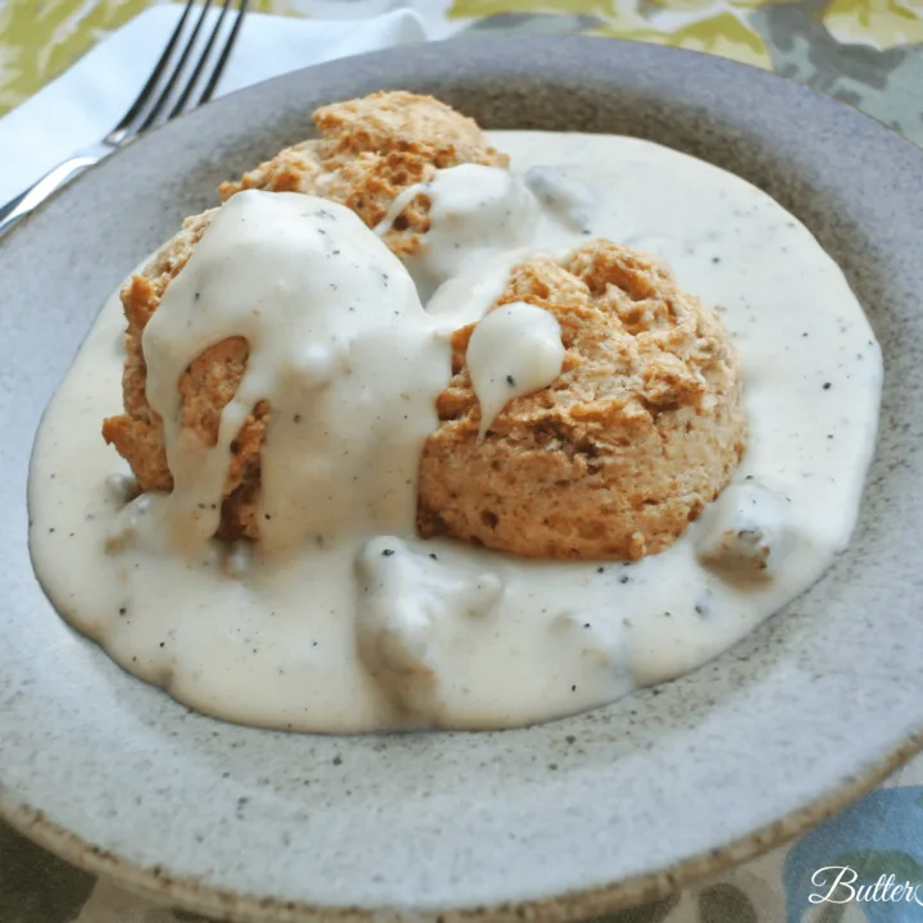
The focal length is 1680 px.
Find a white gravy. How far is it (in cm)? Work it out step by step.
Pixel: (376, 414)
Endpoints: (36, 562), (876, 344)
Size in the image = sqrt((876 - 36)**2 + (562 - 344)**2) = 868 px
True size ~ 17.5 cm
Depth = focal length * true size / size in the image = 1680 * 17.5 / 868 = 33.9 cm
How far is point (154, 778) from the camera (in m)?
0.308
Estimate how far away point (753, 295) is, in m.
0.382
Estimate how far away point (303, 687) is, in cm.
32.3
